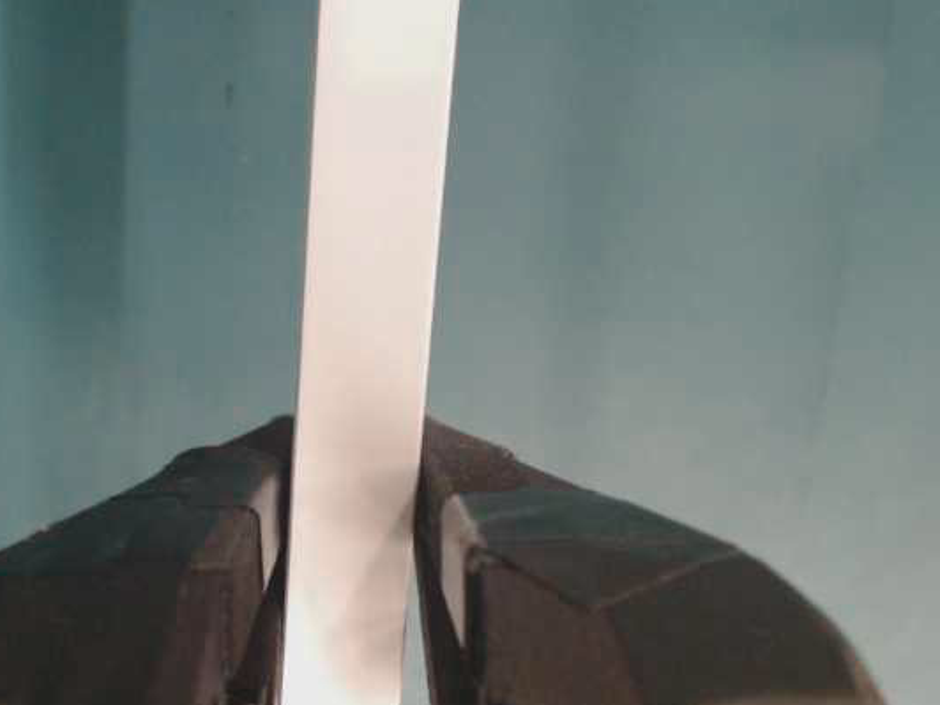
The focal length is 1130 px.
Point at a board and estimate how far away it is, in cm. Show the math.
Location: (364, 396)
Edges: (301, 351), (428, 359)
Span in the image = √((428 - 301)² + (359 - 351)²) = 127 px
Real span ≈ 1.5 cm
Depth = focal length × real span / span in the image = 1130 × 1.5 / 127 = 13.3 cm
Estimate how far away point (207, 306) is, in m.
0.337
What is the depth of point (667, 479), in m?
0.353
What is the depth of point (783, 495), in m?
0.355
